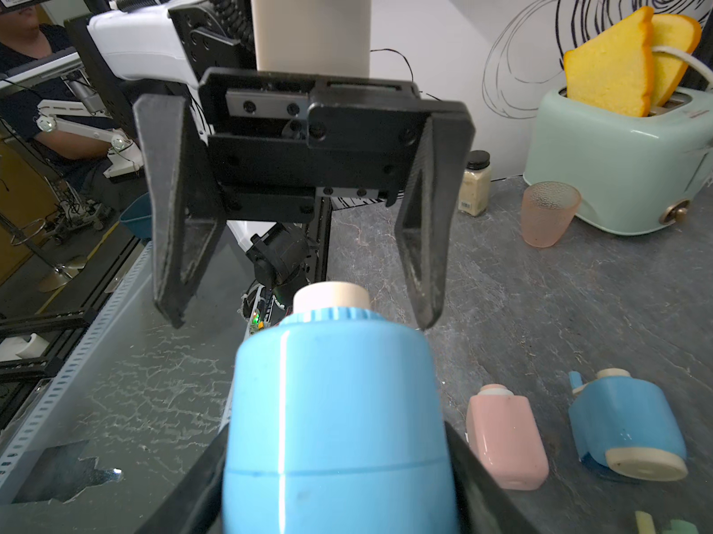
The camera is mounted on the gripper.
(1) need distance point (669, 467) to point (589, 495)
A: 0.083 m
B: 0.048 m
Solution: A
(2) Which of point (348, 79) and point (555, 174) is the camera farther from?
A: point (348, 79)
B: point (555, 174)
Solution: B
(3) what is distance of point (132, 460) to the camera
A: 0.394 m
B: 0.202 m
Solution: A
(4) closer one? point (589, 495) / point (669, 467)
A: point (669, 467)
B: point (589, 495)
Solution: A
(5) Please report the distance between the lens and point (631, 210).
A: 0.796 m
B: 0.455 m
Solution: B
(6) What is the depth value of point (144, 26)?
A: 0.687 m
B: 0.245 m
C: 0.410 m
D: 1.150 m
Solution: B
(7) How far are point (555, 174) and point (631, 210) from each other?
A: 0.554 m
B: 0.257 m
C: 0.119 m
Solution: C
